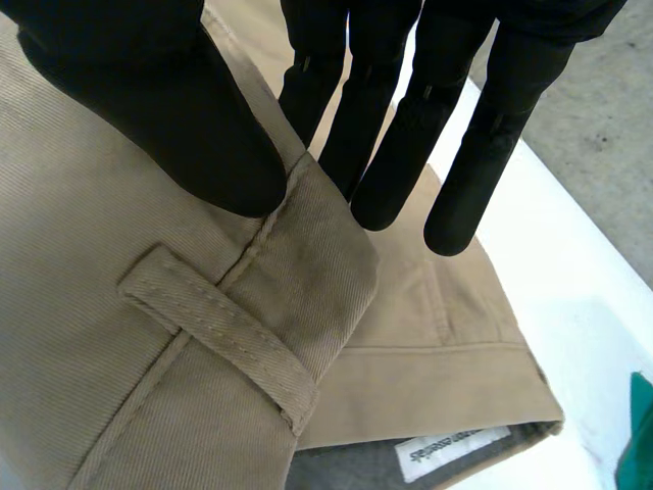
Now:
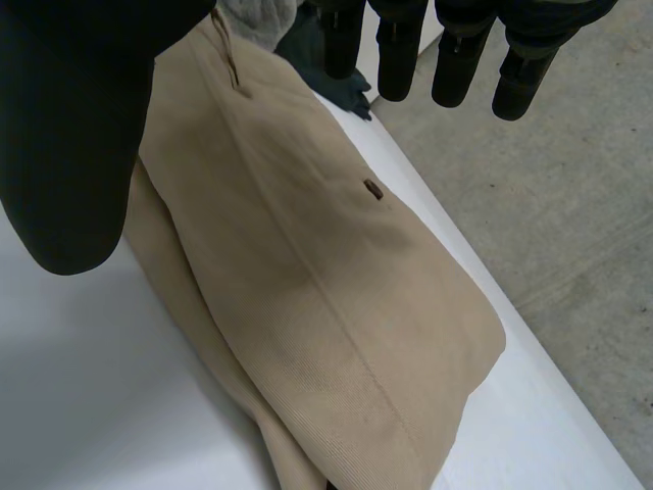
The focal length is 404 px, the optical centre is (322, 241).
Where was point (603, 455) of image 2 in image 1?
[538, 195]
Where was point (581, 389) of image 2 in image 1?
[536, 143]
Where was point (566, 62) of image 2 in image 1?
out of view
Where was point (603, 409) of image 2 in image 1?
[557, 158]
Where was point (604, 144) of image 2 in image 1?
out of view
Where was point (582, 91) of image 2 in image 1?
out of view
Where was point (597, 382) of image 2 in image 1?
[551, 131]
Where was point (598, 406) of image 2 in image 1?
[552, 156]
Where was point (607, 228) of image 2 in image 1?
out of view
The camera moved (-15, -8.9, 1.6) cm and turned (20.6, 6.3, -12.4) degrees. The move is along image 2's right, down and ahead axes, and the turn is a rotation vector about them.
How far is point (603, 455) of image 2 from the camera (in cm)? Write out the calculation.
Match in image 1: (538, 195)
Lens distortion: small
Corrected for the turn = (538, 195) rotated by (-20.6, -6.3, 12.4) degrees = (481, 383)
Disparity in x = 481 - 603 = -122 px
Pixels from centre = 481 - 322 = 159 px
Depth = (focal length * move right - pixels from centre * move ahead) / disparity = (404 * (-15) - 159 * 1.6) / (-122) = (-6060 - 254.4) / (-122) = -6314.4 / (-122) = 51.8 cm
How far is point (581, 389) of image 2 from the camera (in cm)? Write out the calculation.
Match in image 1: (536, 143)
Lens distortion: small
Corrected for the turn = (536, 143) rotated by (-20.6, -6.3, 12.4) degrees = (481, 332)
Disparity in x = 481 - 581 = -100 px
Pixels from centre = 481 - 322 = 159 px
Depth = (focal length * move right - pixels from centre * move ahead) / disparity = (404 * (-15) - 159 * 1.6) / (-100) = (-6060 - 254.4) / (-100) = -6314.4 / (-100) = 63.1 cm
